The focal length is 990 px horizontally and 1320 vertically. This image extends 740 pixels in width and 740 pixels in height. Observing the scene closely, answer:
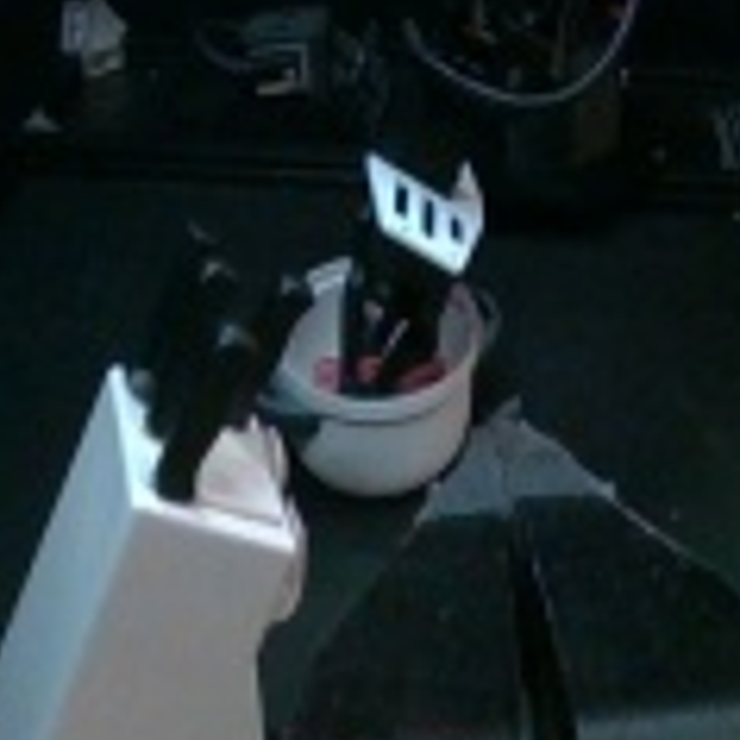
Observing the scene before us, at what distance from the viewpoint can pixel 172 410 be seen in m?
0.35

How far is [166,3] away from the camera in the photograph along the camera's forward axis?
3.352 feet

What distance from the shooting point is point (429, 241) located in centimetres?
54.4

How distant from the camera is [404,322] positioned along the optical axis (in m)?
0.57

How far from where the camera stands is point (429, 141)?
21.80 inches

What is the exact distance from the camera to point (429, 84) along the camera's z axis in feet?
1.84

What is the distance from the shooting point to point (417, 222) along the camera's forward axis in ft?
1.79

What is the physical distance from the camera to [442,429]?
0.57m
